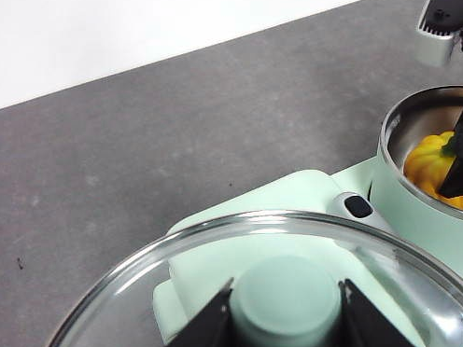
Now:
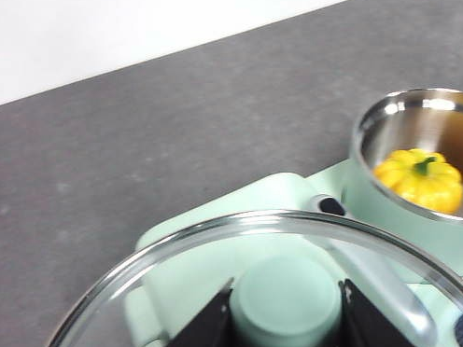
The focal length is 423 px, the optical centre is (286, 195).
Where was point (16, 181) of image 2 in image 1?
[46, 173]
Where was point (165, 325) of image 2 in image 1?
hidden
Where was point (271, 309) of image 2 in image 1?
moved
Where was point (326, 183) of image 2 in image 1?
[352, 180]
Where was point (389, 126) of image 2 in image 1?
[417, 125]
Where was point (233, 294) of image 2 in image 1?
on the gripper
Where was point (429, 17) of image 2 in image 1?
hidden
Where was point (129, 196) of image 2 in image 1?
[155, 190]
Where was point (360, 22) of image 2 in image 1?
[386, 19]
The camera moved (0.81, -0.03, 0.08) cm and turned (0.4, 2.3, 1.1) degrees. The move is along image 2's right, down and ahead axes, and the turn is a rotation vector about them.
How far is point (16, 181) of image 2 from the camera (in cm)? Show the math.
In image 1: (46, 173)
Lens distortion: small
Without the rotation = (46, 173) rotated by (-0.4, -2.3, -1.1) degrees = (23, 180)
Parallax in x = 23 − 16 = 7 px, too small to triangulate
Depth by eye ≈ 50.2 cm
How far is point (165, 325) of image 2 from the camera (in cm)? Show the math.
In image 1: hidden, so can't triangulate
Depth by eye ≈ 16.5 cm
